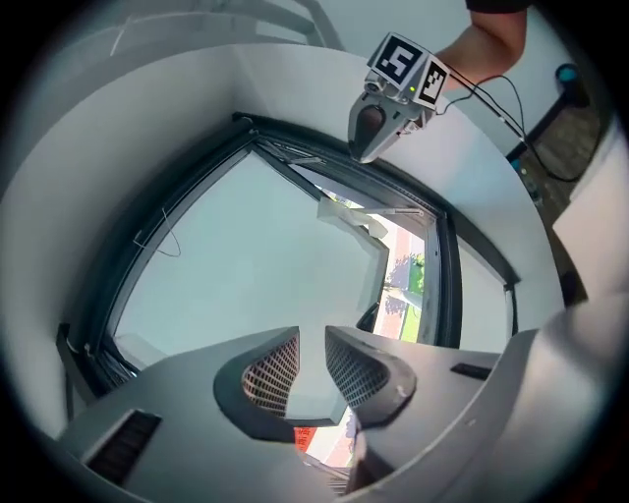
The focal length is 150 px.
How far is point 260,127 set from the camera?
0.415 m

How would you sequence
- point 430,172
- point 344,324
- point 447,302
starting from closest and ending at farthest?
1. point 447,302
2. point 430,172
3. point 344,324

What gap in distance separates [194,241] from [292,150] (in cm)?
42.4

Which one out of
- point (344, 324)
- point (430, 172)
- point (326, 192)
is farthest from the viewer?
point (326, 192)

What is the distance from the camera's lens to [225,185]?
42.9 cm

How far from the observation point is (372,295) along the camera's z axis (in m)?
0.603

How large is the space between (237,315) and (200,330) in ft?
0.357

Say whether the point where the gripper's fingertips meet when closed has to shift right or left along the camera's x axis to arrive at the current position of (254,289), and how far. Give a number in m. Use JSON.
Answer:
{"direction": "left", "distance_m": 0.183}

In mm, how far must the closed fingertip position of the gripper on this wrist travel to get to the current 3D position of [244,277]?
356

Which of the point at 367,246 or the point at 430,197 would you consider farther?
the point at 367,246

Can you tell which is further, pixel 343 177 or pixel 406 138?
pixel 343 177

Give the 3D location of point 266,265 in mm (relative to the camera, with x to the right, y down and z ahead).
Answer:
(-146, 46, 437)

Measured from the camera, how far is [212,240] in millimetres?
377

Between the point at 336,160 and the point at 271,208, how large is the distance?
26.7 centimetres

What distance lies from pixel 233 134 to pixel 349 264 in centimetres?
62.8

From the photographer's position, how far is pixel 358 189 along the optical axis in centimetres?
52.7

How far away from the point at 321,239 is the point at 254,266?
26.4 centimetres

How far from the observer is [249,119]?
398mm

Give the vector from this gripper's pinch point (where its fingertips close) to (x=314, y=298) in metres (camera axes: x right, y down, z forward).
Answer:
(-0.011, 0.106, 0.373)

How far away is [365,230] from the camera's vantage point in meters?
0.617

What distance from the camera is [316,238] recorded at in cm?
54.8

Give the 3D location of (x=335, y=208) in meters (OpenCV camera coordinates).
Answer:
(0.080, -0.164, 0.561)

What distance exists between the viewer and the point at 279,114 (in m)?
0.393

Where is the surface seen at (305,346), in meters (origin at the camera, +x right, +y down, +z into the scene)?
(-0.031, 0.305, 0.424)

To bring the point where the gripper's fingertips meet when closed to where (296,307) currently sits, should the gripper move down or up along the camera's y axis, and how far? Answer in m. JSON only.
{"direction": "down", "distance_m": 0.127}

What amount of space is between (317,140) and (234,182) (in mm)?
313

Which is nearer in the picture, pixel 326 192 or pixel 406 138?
pixel 406 138
